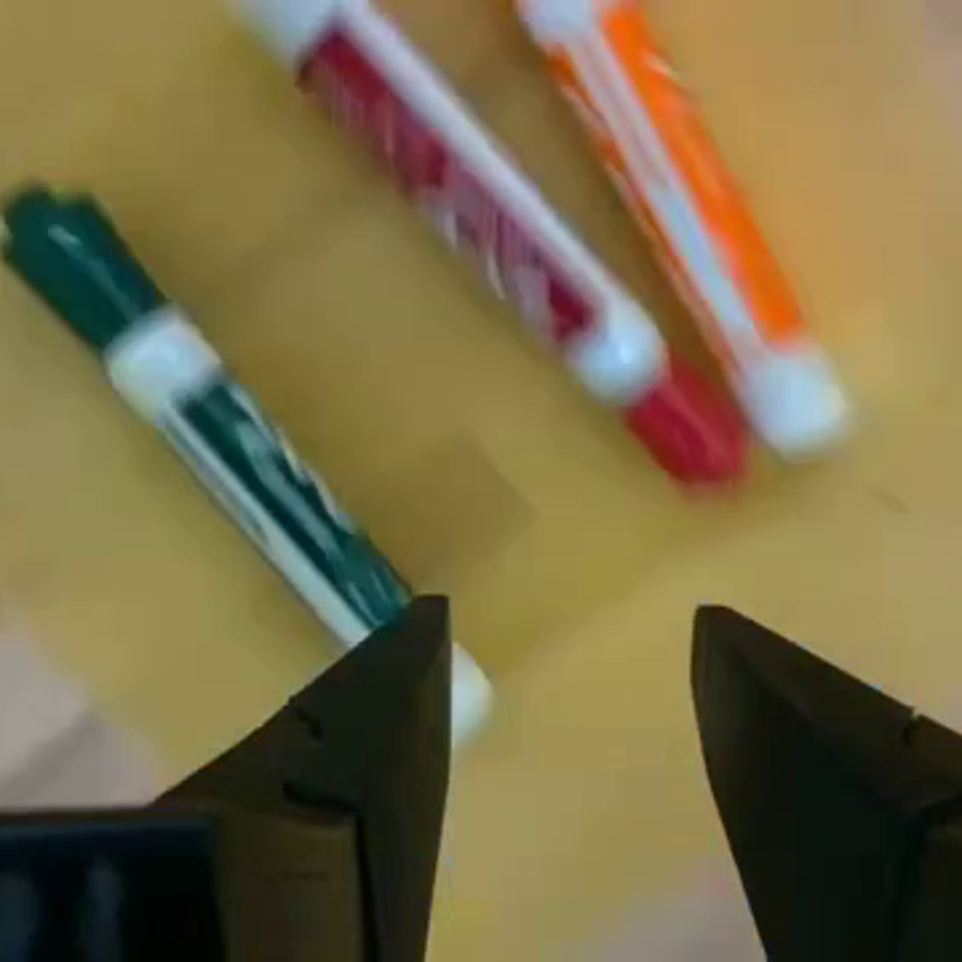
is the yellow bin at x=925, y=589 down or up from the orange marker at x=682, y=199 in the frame Down
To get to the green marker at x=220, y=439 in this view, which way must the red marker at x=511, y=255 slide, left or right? Left
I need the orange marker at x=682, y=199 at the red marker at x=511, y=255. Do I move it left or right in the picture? Left
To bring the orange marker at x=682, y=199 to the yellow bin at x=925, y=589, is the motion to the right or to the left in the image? Right
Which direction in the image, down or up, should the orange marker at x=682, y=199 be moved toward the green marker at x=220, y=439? Down
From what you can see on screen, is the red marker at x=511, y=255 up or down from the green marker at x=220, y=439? Up
